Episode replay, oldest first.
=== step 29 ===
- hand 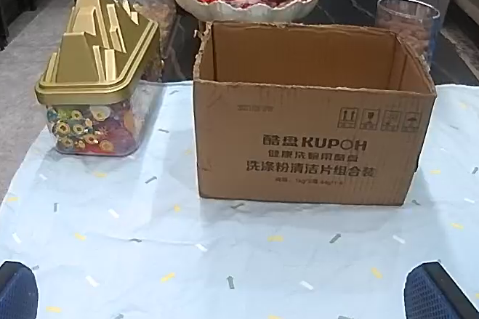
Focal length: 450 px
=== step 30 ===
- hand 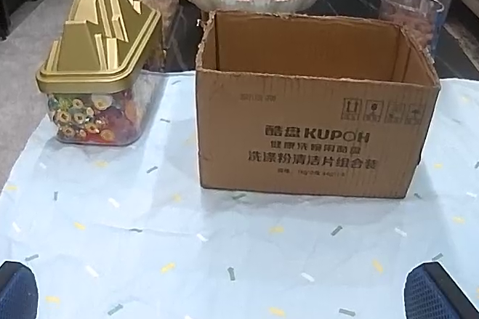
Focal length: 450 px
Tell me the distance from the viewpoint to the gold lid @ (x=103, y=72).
50.1 centimetres.

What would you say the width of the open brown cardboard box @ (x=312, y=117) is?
23.1 centimetres.

